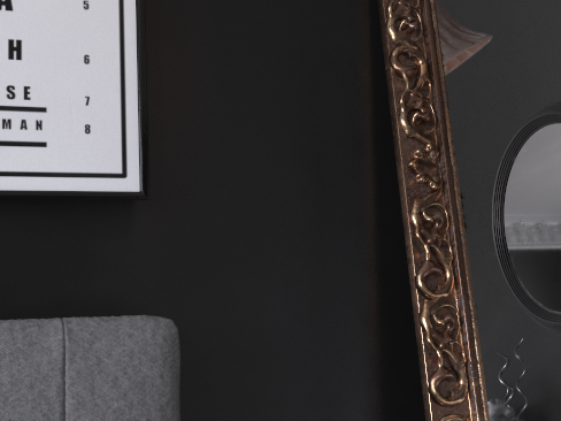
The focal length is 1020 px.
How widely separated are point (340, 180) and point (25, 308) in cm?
69

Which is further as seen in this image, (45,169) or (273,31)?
(273,31)

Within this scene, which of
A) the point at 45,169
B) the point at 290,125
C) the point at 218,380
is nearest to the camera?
the point at 45,169

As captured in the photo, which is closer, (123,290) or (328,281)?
(123,290)

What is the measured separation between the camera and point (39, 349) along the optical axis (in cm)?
172

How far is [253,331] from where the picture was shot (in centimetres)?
203

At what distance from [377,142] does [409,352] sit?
0.45 meters

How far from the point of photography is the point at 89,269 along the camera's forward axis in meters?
1.92

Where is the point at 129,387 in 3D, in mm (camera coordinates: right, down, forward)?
(-257, 299, 1759)

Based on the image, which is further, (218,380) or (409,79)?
(409,79)

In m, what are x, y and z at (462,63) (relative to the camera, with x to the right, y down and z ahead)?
(0.40, -0.32, 2.23)

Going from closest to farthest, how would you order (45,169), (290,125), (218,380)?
(45,169), (218,380), (290,125)

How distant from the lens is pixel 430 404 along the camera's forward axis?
2010mm

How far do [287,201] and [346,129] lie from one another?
0.70 ft

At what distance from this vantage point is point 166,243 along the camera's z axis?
1986mm

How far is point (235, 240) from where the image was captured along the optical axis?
6.69 ft

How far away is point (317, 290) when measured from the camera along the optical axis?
2090 millimetres

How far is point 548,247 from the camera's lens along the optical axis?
2203 mm

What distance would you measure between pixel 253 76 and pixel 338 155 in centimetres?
25

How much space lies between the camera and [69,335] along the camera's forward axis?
5.71ft

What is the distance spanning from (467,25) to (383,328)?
70 centimetres

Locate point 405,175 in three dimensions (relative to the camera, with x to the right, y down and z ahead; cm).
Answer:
(26, -7, 211)

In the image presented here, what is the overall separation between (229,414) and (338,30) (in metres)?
0.84
